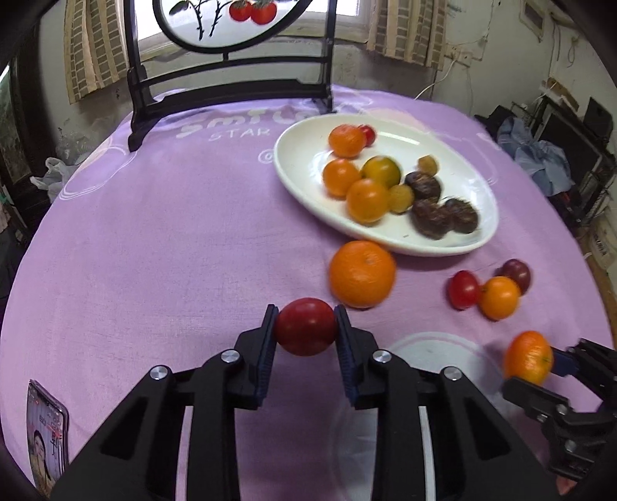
Estimate the real-world distance between the spot at (x=324, y=454) and the red tomato located at (x=305, y=326). Tell me briefly.
Just about 8.7 centimeters.
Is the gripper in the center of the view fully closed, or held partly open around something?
Partly open, around an object
How much distance separates the camera from the red tomato located at (x=305, y=326)? Tell me briefly.
About 10.0 centimeters from the camera.
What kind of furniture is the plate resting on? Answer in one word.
Table
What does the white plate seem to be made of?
It seems to be made of a smooth, glossy ceramic or similar hard material.
